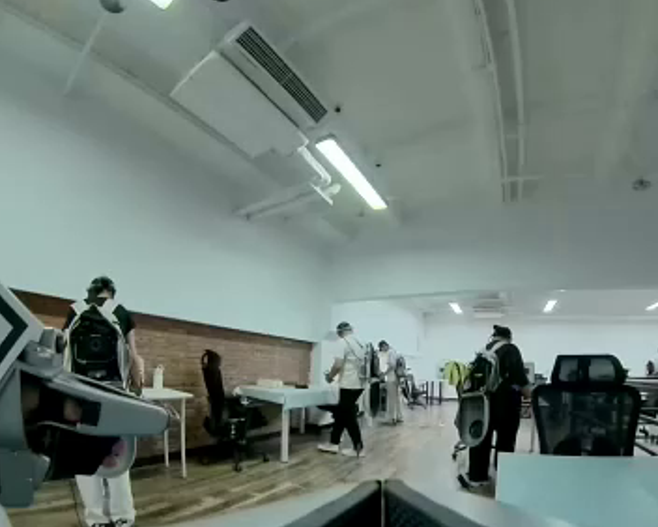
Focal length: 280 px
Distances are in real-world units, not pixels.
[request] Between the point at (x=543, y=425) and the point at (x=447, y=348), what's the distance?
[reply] 4.58 meters.
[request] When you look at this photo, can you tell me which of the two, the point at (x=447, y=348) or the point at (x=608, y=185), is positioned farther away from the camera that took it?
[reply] The point at (x=447, y=348).
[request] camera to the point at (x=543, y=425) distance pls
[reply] 0.87 meters.
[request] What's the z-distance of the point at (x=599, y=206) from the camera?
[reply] 2.69 meters.
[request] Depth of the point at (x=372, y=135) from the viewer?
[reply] 2.93 meters.
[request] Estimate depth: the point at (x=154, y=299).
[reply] 2.56 meters.
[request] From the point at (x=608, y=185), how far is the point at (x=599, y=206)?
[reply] 0.29 meters.
